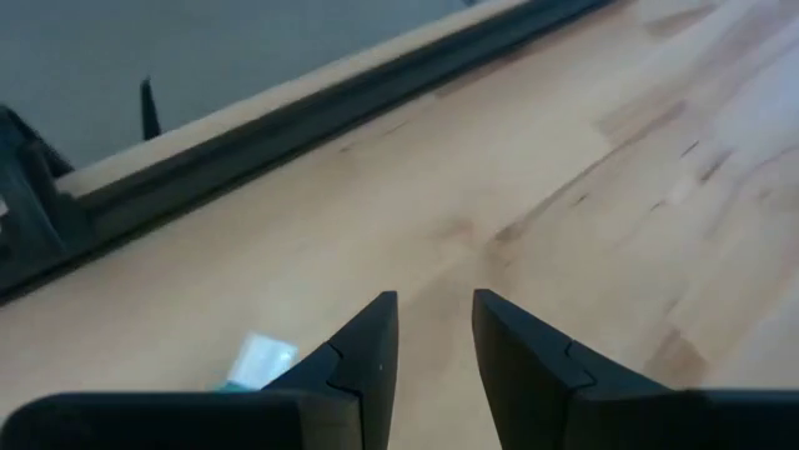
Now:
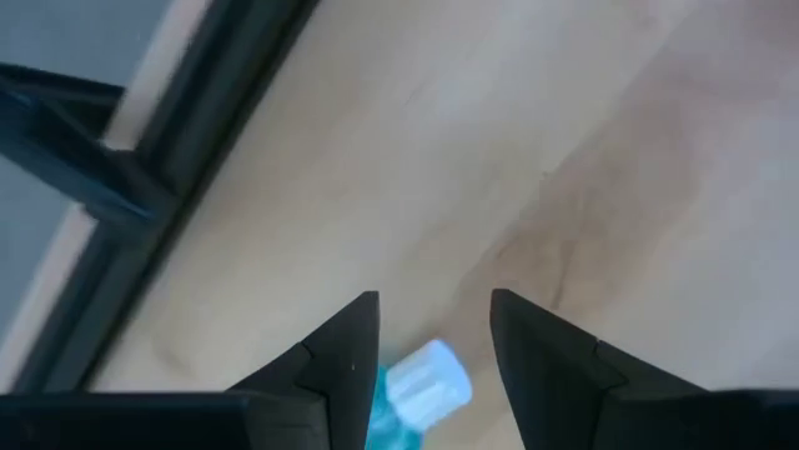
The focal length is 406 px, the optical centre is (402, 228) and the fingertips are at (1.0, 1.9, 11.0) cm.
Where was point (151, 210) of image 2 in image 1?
[66, 243]
